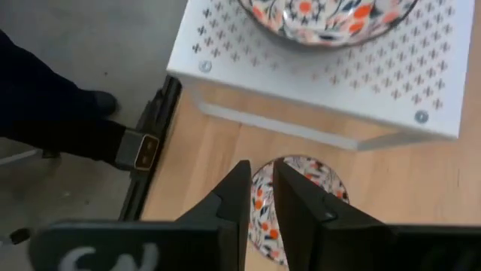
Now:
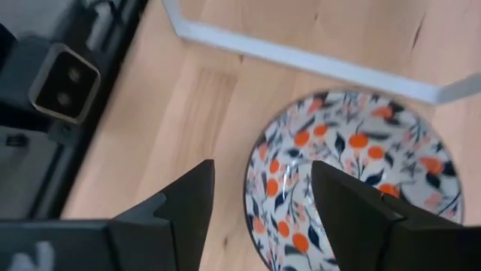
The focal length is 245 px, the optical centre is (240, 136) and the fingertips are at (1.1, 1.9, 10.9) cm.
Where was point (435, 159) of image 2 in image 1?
[339, 190]
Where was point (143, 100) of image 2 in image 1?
[182, 153]
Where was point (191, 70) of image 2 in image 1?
[210, 134]
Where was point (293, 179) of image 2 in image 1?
[270, 199]
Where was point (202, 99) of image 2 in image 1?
[217, 153]
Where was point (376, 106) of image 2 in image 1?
[310, 163]
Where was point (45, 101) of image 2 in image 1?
[138, 163]
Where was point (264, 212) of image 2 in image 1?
[254, 218]
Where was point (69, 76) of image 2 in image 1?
[147, 147]
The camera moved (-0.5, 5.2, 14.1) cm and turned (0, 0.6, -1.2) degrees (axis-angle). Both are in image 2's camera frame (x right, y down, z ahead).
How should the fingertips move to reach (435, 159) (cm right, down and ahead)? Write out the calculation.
In image 1: (339, 190)
Lens distortion: small
With the camera's turn undone = (339, 190) rotated by (0, -0.6, 1.2) degrees = (335, 192)
Disparity in x = 335 − 435 = -100 px
Pixels from centre = 335 − 240 = 95 px
Depth = (focal length × move right − pixels from centre × move ahead) / disparity = (245 × (-0.5) − 95 × 14.1) / (-100) = (-122.5 − 1339.5) / (-100) = -1462 / (-100) = 14.6 cm
Right of the camera ≈ 11.8 cm
Down from the camera ≈ 1.4 cm
Offset = (right, down, depth) − fingertips = (11.8, 1.4, 14.6) − (1.1, 1.9, 10.9) = (10.7, -0.5, 3.7) cm
Is that point where the fingertips would close? no
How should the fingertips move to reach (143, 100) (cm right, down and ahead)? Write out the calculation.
In image 1: (182, 153)
Lens distortion: small
With the camera's turn undone = (182, 153) rotated by (0, -0.6, 1.2) degrees = (179, 152)
Disparity in y = 152 − 100 = 52 px
Pixels from centre = 152 − 136 = 16 px
Depth = (focal length × move down − pixels from centre × move ahead) / disparity = (245 × 5.2 − 16 × 14.1) / 52 = (1274 − 225.6) / 52 = 1048.4 / 52 = 20.2 cm
Right of the camera = (x − centre x) × depth / focal length = (143 − 240) × 20.2 / 245 = -8.0 cm
Down from the camera = (y − centre y) × depth / focal length = (100 − 136) × 20.2 / 245 = -3.0 cm
Offset = (right, down, depth) − fingertips = (-8.0, -3.0, 20.2) − (1.1, 1.9, 10.9) = (-9.1, -4.9, 9.3) cm
Is that point where the fingertips would close? no
